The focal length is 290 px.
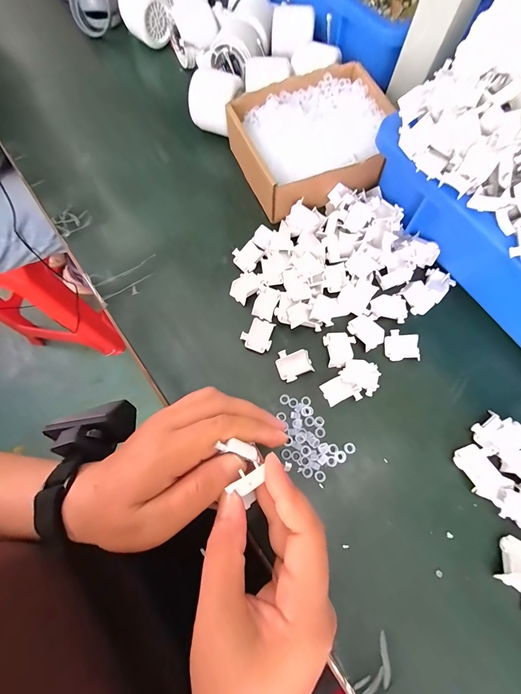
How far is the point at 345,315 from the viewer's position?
0.30 metres

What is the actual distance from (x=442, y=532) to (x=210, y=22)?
0.66m

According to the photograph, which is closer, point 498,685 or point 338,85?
point 498,685

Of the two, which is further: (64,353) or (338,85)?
(64,353)

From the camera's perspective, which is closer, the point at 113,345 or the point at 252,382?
the point at 252,382

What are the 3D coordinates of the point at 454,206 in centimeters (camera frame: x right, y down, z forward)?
(16.4, -11.8, 24.9)

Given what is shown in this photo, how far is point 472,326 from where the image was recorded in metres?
0.30

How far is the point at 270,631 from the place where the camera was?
14.1cm

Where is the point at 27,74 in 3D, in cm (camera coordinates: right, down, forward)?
(-40.7, -47.6, 51.4)

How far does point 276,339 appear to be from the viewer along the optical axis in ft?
0.95

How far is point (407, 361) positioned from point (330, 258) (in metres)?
0.13

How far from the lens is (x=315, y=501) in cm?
24.5

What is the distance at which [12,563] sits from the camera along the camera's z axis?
19.9 centimetres

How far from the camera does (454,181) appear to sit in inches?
9.29

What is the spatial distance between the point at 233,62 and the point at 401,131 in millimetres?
262

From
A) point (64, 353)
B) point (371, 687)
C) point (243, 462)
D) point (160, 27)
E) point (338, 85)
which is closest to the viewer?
point (243, 462)

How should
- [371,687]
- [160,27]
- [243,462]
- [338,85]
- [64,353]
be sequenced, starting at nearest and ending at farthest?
[243,462] → [371,687] → [338,85] → [160,27] → [64,353]

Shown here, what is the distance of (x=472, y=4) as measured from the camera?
264 millimetres

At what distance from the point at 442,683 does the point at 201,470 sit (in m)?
0.23

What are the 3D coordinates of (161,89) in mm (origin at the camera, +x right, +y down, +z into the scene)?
(-149, -388, 444)

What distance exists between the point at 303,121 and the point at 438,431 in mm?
360

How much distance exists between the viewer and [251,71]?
1.150 feet

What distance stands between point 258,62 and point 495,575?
0.56 m
